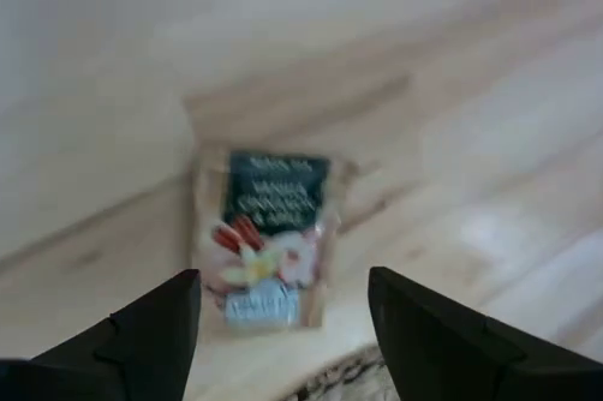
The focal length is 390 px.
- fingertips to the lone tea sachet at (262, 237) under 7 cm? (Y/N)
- Y
